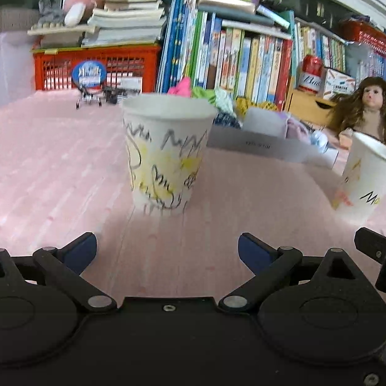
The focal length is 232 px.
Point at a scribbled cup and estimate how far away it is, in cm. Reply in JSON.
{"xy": [167, 152], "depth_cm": 15.9}
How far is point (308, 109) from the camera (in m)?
0.56
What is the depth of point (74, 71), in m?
0.56
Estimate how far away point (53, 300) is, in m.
0.05
